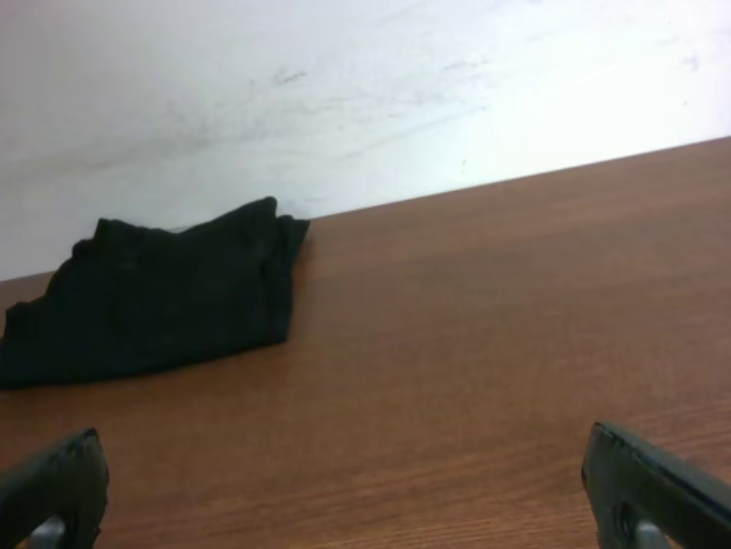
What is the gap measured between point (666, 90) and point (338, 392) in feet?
1.74

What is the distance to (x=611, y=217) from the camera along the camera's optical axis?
1.665ft

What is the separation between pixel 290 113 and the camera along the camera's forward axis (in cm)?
57.2

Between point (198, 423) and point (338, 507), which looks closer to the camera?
point (338, 507)

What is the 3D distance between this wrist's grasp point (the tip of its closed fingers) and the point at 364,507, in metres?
0.21

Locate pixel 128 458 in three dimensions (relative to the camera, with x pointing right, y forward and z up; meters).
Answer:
(-0.166, 0.339, -0.129)

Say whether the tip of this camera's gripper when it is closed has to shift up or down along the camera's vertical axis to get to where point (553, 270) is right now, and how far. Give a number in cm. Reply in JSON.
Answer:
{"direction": "up", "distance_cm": 3.8}

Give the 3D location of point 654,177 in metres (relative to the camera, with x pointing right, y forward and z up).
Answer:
(0.324, 0.564, 0.109)

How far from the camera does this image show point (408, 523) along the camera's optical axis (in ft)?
0.86

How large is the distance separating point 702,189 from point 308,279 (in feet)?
1.37

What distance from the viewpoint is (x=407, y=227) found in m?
0.57

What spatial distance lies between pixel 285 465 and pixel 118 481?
0.12 metres

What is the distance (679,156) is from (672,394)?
41.2cm

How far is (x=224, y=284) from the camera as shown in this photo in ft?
1.54

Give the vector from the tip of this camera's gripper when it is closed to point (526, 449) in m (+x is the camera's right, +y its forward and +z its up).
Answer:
(0.098, 0.197, -0.068)

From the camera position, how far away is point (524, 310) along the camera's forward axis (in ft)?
1.32

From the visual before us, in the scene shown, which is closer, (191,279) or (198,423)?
(198,423)

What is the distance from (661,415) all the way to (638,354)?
0.05 m

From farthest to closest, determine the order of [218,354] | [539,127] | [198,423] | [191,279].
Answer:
[539,127] > [191,279] > [218,354] > [198,423]

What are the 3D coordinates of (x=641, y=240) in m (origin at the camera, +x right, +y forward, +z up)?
(0.254, 0.461, 0.031)

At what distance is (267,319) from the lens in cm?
42.6

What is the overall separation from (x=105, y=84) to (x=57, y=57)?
0.179ft

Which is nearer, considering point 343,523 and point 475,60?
point 343,523

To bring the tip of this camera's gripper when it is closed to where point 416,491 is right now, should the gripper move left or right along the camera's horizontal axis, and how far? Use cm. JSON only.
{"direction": "right", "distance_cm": 3.3}

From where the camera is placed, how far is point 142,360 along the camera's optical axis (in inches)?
16.45

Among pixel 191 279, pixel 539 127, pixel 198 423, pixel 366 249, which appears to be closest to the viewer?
pixel 198 423

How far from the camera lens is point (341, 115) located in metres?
0.58
